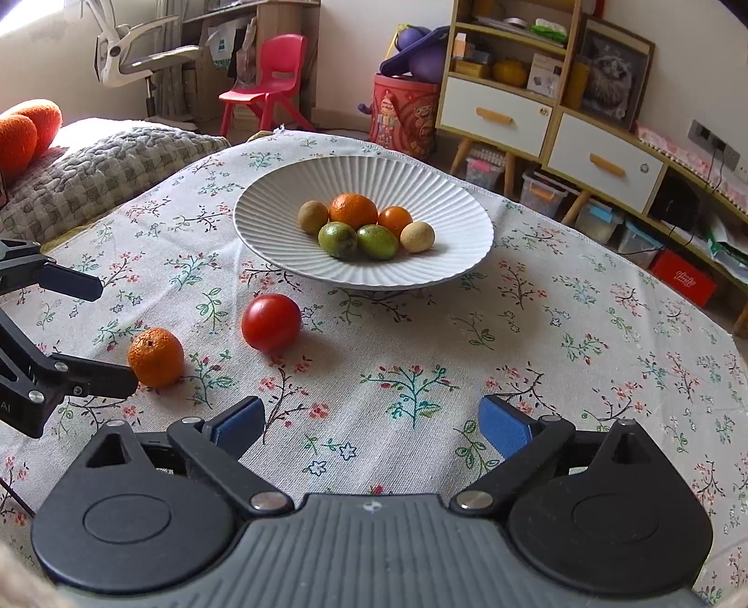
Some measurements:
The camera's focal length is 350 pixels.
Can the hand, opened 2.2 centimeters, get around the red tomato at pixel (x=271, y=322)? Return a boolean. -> false
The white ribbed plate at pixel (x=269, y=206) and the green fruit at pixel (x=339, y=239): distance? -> 7.9 centimeters
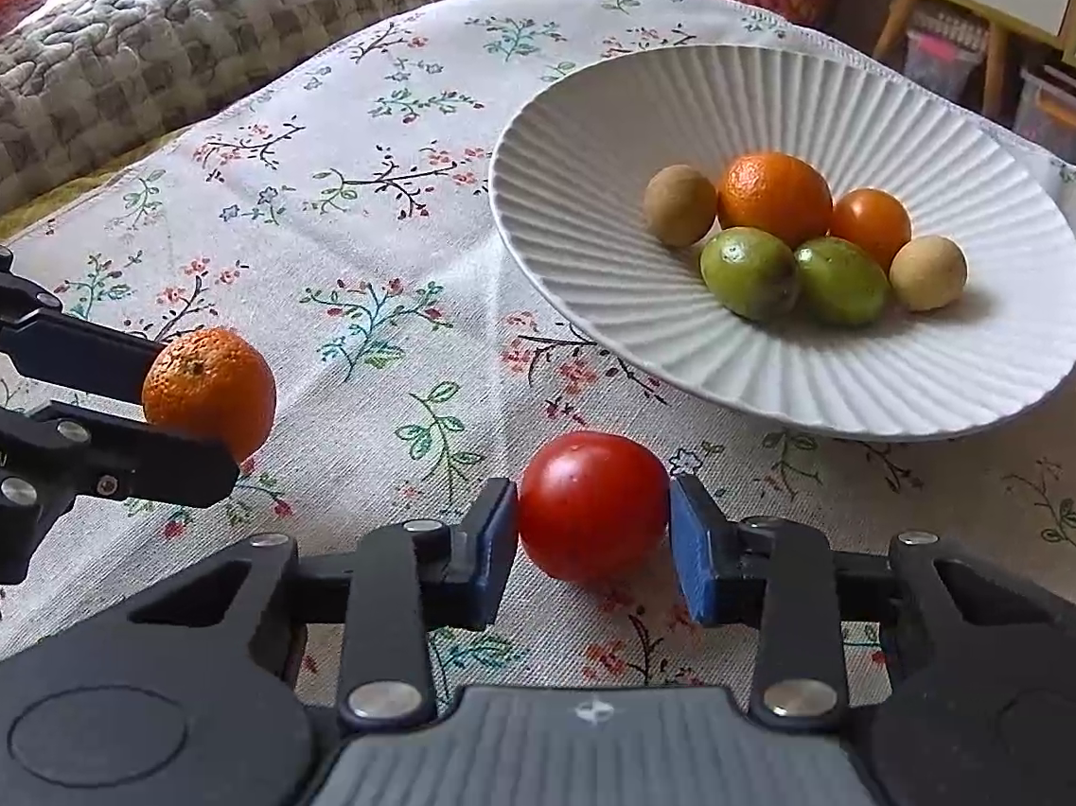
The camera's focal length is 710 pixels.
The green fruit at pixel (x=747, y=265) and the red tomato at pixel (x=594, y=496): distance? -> 9.8 centimeters
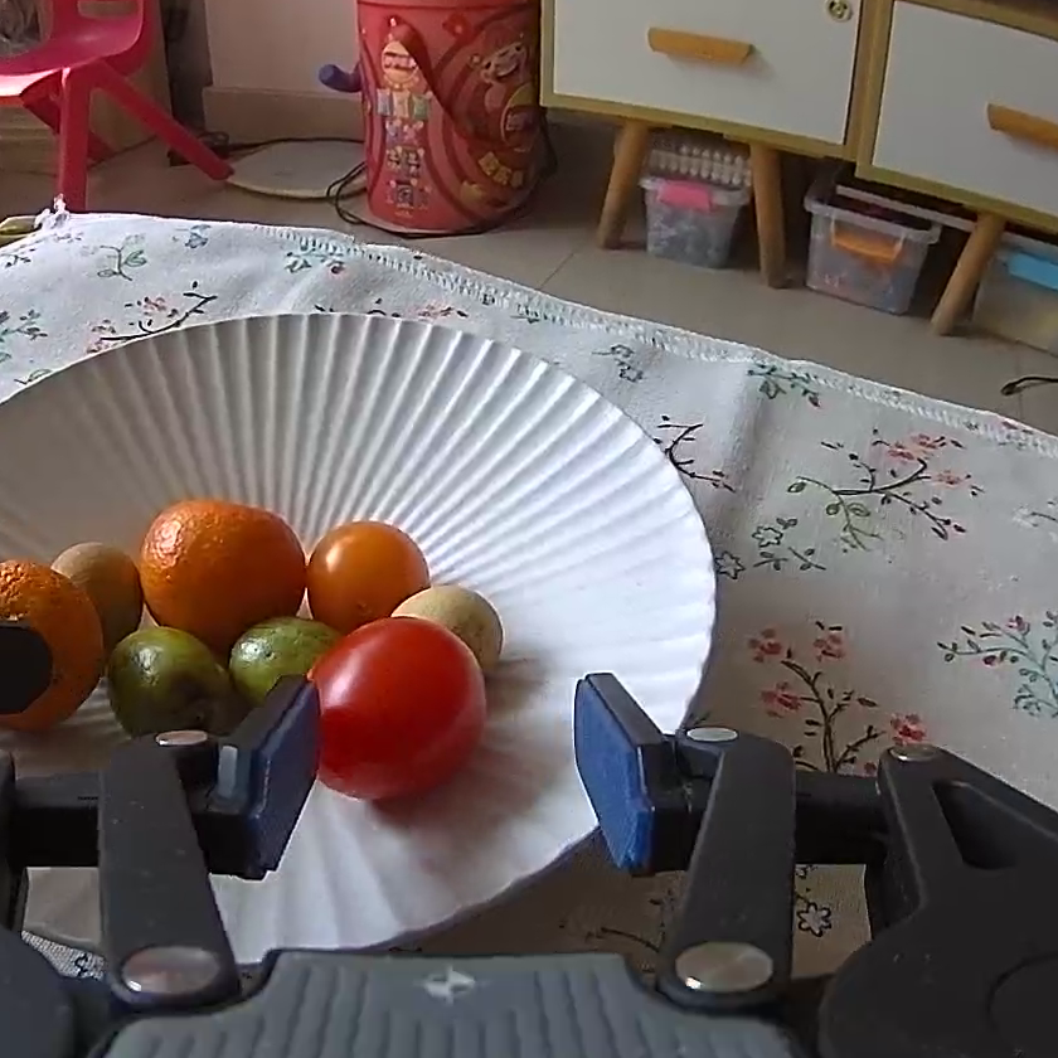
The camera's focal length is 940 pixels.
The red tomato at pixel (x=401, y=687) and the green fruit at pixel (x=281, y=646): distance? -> 4.1 centimeters
